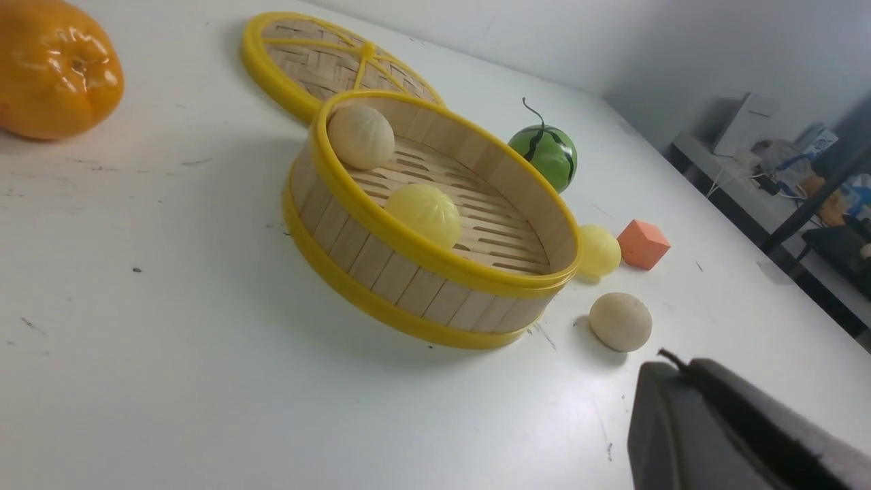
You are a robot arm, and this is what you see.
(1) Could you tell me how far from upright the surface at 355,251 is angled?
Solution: About 2°.
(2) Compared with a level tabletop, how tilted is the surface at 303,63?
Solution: About 17°.
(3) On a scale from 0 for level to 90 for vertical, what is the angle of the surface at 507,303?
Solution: About 89°.
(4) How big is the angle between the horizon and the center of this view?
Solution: About 31°.
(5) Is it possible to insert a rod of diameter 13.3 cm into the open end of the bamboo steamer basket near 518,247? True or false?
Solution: True.
